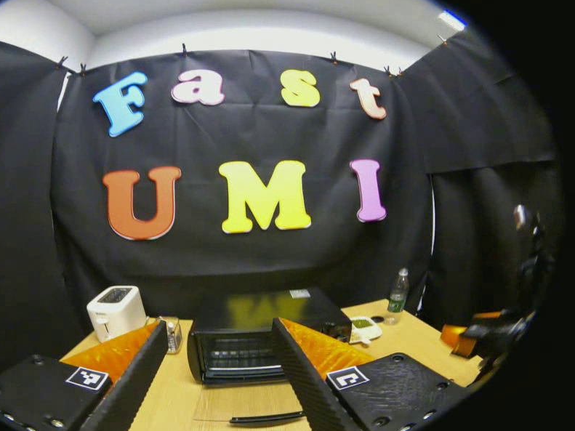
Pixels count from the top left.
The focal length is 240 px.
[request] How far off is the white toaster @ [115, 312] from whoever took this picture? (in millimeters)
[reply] 403 mm
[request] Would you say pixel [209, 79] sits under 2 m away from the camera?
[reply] yes
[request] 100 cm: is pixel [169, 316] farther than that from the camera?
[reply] no
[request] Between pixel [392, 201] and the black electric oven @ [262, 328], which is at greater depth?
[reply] pixel [392, 201]
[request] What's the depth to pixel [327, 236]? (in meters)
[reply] 0.853 m
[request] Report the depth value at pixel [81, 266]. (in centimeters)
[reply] 58.5 cm
